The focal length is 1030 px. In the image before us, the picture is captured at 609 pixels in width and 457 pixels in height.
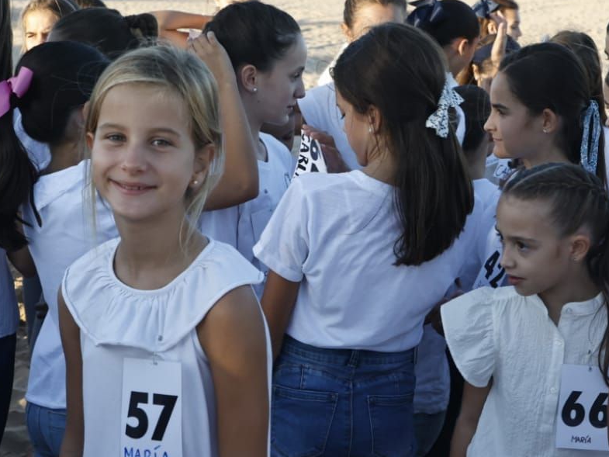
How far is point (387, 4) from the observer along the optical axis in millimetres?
4950

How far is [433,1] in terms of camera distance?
479 centimetres

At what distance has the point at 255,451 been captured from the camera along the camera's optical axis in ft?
6.85

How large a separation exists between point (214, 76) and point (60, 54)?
44 centimetres

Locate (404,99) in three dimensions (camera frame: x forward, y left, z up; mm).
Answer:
(2744, -268, 345)

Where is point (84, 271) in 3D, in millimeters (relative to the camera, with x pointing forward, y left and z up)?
(2293, 476, -94)

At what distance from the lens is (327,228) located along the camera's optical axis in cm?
275

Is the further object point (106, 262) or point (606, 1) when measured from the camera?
point (606, 1)

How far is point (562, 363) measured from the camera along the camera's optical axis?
2645 millimetres

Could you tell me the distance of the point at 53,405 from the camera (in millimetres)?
2701

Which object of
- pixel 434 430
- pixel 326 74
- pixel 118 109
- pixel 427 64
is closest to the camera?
pixel 118 109

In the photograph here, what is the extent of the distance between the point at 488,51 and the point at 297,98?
2.54 meters

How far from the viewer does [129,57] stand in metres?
2.28

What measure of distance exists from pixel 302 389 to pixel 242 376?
747mm

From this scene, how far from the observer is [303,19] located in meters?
20.2

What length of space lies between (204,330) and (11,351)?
1.23 m

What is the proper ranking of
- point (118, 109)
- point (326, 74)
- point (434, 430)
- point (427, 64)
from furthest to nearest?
point (326, 74) → point (434, 430) → point (427, 64) → point (118, 109)

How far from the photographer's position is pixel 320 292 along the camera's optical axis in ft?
9.14

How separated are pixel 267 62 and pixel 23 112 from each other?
89cm

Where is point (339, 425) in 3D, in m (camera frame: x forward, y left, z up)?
(2.74, -0.09, -0.52)

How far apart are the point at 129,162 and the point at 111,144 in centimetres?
8

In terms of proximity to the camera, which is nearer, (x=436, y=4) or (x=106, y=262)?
(x=106, y=262)

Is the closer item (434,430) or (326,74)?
(434,430)
